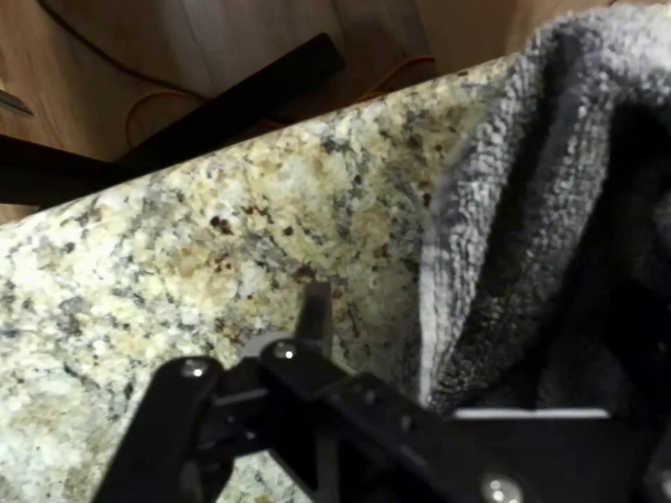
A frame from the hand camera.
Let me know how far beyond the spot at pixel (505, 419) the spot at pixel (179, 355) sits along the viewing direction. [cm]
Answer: 11.1 centimeters
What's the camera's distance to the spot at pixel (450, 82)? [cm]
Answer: 20.1 centimeters
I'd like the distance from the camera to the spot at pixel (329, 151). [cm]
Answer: 20.1 centimeters
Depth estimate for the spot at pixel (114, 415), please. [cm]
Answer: 20.7 centimeters
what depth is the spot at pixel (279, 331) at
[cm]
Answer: 20.2 centimeters
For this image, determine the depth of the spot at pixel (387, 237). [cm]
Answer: 20.0 centimeters
